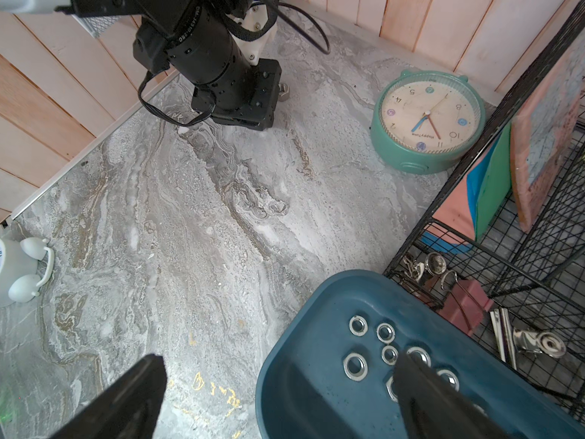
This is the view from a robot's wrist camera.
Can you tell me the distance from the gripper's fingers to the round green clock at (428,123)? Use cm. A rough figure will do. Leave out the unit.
33
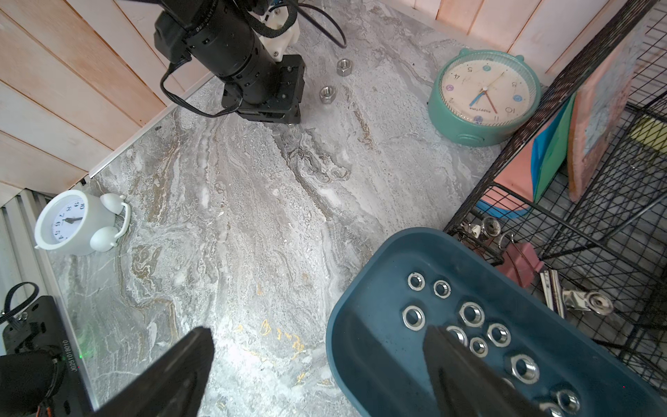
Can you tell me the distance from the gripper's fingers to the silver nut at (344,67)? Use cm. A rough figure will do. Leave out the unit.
41
